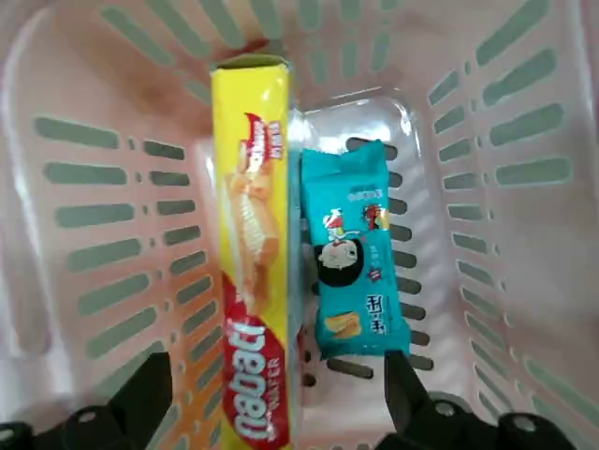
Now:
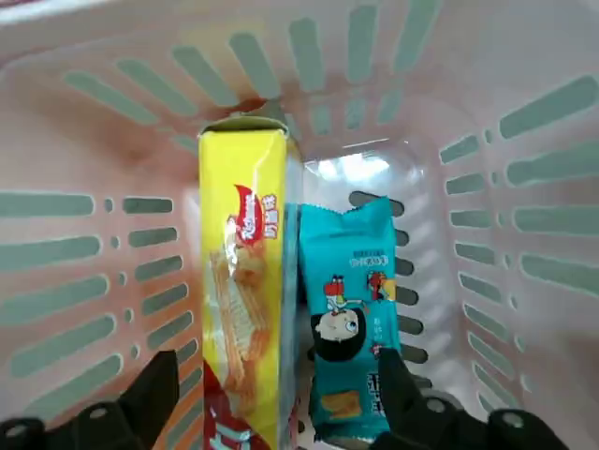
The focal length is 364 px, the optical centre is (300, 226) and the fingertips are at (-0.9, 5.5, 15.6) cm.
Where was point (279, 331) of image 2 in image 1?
[286, 240]
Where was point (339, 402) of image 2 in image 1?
[341, 323]
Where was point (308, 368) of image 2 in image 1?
[313, 301]
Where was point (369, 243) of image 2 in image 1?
[364, 179]
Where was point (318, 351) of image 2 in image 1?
[321, 278]
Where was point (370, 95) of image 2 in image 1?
[363, 37]
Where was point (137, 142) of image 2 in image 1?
[156, 83]
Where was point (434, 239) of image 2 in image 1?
[425, 178]
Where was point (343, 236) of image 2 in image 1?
[341, 174]
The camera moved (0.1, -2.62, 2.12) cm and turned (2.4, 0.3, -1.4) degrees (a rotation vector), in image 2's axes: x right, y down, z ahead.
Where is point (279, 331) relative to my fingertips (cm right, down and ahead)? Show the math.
Match in image 1: (286, 240)
Lens distortion: small
Without the rotation = (286, 240) rotated by (-2.4, -0.3, 1.4) degrees = (284, 255)
Disparity in y = 255 - 331 = -76 px
Pixels from centre = 255 - 226 = 29 px
Depth = (focal length * move down - pixels from centre * move ahead) / disparity = (364 * (-2.62) - 29 * 2.12) / (-76) = (-953.68 - 61.48) / (-76) = -1015.16 / (-76) = 13.4 cm
Right of the camera = (x - centre x) * depth / focal length = (279 - 300) * 13.4 / 364 = -0.8 cm
Down from the camera = (y - centre y) * depth / focal length = (331 - 226) * 13.4 / 364 = 3.9 cm
From the fingertips = (right, down, depth) - fingertips = (-0.8, 3.9, 13.4) - (-0.9, 5.5, 15.6) = (0.1, -1.6, -2.2) cm
Would the fingertips close on that exact spot? no
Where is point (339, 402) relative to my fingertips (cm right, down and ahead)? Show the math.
Match in image 1: (341, 323)
Lens distortion: small
Without the rotation = (341, 323) rotated by (-2.4, -0.3, 1.4) degrees = (337, 340)
Disparity in y = 340 - 402 = -62 px
Pixels from centre = 340 - 226 = 114 px
Depth = (focal length * move down - pixels from centre * move ahead) / disparity = (364 * (-2.62) - 114 * 2.12) / (-62) = (-953.68 - 241.68) / (-62) = -1195.36 / (-62) = 19.3 cm
Right of the camera = (x - centre x) * depth / focal length = (339 - 300) * 19.3 / 364 = 2.1 cm
Down from the camera = (y - centre y) * depth / focal length = (402 - 226) * 19.3 / 364 = 9.3 cm
From the fingertips = (right, down, depth) - fingertips = (2.1, 9.3, 19.3) - (-0.9, 5.5, 15.6) = (3.0, 3.8, 3.7) cm
Would the fingertips close on that exact spot? no
